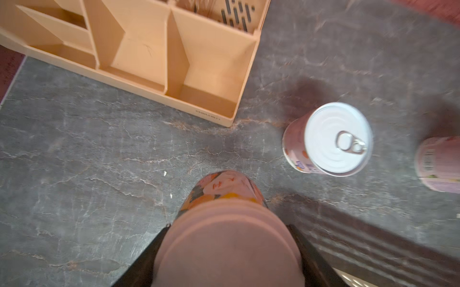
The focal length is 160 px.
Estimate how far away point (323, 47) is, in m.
0.252
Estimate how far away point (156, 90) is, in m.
0.183
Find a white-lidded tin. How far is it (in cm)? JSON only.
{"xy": [328, 140], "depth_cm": 17.4}
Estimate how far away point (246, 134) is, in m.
0.231
